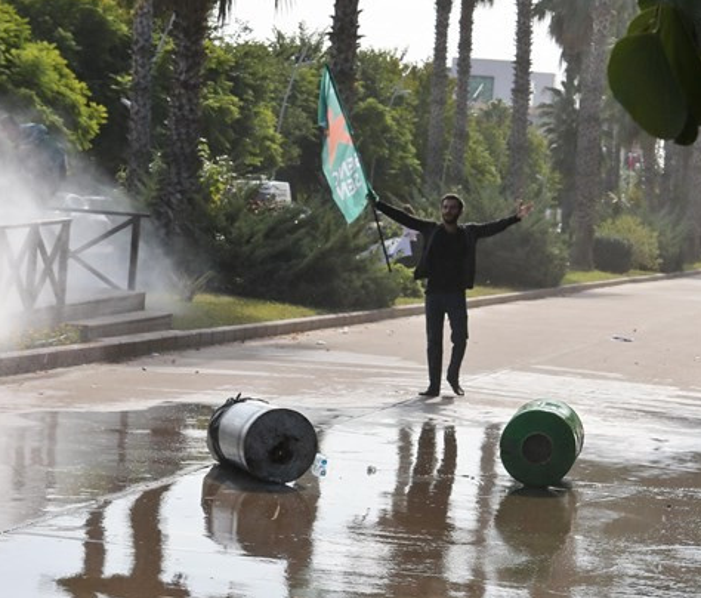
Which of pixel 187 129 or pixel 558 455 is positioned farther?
pixel 187 129

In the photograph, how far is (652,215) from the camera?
61.3 meters

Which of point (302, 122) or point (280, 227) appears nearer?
point (280, 227)

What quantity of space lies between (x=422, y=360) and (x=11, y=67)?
27447mm

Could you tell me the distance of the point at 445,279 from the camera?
1531 cm

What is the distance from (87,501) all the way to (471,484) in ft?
7.88

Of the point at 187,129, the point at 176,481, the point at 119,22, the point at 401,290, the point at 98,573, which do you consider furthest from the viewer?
the point at 119,22

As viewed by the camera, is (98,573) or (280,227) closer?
(98,573)

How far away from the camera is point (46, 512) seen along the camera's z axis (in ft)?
28.3

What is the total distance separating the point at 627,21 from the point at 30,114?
4171cm

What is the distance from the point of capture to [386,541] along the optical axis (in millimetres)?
8324

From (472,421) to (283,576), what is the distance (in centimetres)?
621

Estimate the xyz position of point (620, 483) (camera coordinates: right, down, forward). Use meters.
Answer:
(1.62, 1.10, 10.64)

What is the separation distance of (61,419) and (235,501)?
3.38 meters

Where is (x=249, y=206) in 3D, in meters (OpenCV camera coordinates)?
(-1.55, -1.41, 27.06)

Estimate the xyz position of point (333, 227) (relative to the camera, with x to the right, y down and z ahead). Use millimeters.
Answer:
(-255, -1073, 26522)

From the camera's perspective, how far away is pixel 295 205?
88.5 ft

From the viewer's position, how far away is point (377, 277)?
2737 cm

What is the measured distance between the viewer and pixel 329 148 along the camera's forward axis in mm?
18970

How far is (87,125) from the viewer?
45.9 meters

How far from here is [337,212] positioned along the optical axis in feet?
89.4

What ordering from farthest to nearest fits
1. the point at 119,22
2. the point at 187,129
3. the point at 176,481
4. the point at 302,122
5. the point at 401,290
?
the point at 302,122 > the point at 119,22 > the point at 401,290 > the point at 187,129 > the point at 176,481

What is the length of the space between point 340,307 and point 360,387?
35.3 ft
